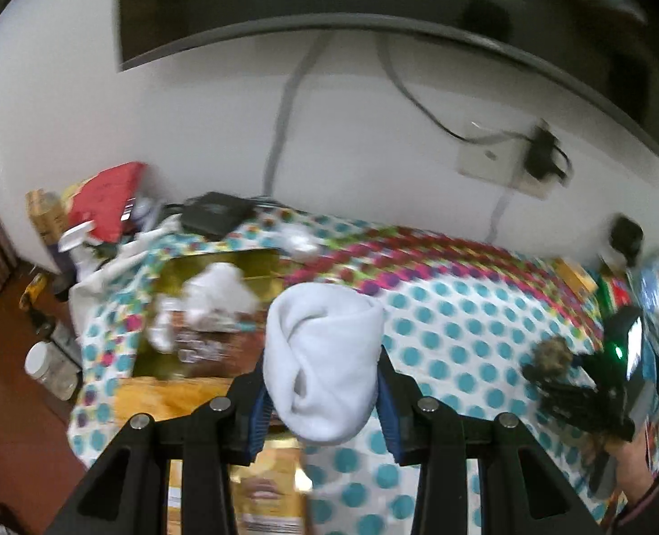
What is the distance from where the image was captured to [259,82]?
33.9 centimetres

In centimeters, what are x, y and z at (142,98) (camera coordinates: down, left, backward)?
(-32.5, 35.1, -36.1)

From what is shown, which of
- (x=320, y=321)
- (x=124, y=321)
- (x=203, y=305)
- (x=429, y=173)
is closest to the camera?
(x=320, y=321)

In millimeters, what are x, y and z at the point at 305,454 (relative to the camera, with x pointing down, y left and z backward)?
(165, 20, -203)

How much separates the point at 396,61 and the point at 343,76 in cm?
7.7

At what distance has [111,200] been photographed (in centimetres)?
40.4

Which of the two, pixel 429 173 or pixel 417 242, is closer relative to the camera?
pixel 429 173

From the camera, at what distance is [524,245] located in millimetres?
422

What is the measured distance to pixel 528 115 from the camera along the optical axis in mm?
279

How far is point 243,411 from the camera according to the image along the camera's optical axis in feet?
0.232

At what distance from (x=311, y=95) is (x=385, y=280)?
285mm

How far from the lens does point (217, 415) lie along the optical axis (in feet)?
0.218

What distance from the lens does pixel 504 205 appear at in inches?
15.17

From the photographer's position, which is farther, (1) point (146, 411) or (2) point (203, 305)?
(2) point (203, 305)

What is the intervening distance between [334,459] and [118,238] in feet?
1.652

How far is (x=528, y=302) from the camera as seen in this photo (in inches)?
13.37

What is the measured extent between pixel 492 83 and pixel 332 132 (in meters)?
0.251

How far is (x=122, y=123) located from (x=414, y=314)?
648mm

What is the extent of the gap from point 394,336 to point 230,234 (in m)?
0.290

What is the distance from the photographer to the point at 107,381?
0.737 feet

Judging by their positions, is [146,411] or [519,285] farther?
[519,285]

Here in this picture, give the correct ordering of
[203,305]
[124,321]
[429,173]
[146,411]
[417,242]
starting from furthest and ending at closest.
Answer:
[417,242], [429,173], [124,321], [203,305], [146,411]

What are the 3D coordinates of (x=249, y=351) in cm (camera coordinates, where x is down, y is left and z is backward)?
(7.5, 7.2, -23.3)
